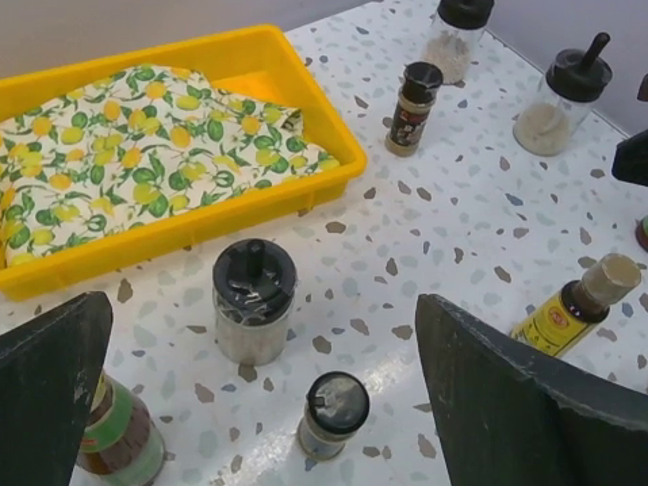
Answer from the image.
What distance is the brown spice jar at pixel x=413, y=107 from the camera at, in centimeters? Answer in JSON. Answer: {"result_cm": 55.8}
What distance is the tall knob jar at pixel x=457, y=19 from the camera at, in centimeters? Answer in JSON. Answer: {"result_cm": 62.1}
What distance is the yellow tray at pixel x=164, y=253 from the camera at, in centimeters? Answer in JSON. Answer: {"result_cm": 50.8}
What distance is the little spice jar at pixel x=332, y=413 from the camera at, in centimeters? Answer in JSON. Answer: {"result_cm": 34.5}
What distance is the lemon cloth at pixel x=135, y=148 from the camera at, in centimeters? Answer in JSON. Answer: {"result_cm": 51.4}
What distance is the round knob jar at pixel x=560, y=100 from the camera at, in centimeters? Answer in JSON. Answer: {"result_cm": 58.2}
